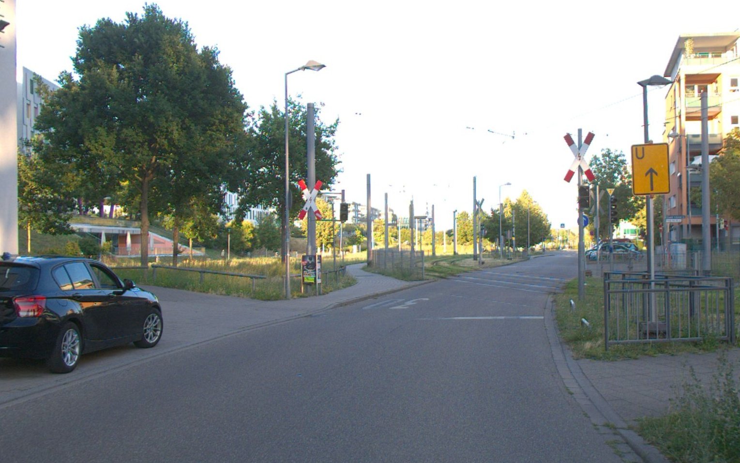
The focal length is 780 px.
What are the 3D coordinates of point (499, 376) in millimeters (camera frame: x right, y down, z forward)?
(1620, 1720, 9700)

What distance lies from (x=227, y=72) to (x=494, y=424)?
1188 inches

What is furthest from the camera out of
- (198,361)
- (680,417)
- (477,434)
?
(198,361)

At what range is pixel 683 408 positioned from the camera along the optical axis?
5.69m

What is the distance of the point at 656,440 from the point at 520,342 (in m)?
6.99

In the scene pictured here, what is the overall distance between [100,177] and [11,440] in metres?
27.2

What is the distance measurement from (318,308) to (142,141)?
1324 centimetres

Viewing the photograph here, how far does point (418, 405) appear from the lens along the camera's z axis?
791 centimetres

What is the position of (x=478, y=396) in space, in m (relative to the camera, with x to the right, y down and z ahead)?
(1.18, 1.71, 8.44)

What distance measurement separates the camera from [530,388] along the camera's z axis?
890cm

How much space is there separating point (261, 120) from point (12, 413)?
137 feet

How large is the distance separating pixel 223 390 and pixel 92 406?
1482 millimetres

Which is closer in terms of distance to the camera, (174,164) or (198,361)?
(198,361)

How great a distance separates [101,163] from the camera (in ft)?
101

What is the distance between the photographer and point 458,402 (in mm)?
8082

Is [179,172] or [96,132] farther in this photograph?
[179,172]

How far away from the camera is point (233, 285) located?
27748 mm

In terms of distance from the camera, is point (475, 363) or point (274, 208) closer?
point (475, 363)

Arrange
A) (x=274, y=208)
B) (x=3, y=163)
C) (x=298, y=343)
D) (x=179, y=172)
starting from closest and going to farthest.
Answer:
(x=298, y=343) → (x=3, y=163) → (x=179, y=172) → (x=274, y=208)

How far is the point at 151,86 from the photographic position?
102 ft

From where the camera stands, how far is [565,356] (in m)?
11.4

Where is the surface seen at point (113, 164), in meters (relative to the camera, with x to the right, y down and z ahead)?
(-10.04, -2.50, 30.97)

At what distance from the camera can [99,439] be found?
6.77m
